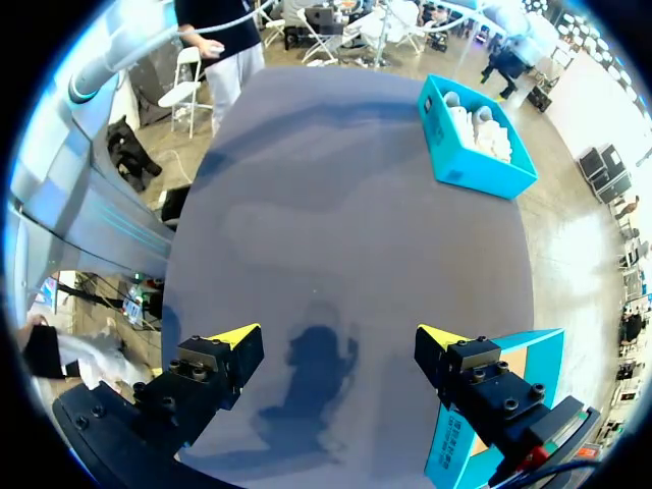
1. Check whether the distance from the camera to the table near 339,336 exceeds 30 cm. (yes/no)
yes
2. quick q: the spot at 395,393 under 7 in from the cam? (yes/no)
no
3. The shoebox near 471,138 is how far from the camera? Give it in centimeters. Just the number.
45.5
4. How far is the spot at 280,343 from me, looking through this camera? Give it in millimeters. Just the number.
370
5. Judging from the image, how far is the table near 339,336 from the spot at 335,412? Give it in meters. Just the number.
0.163
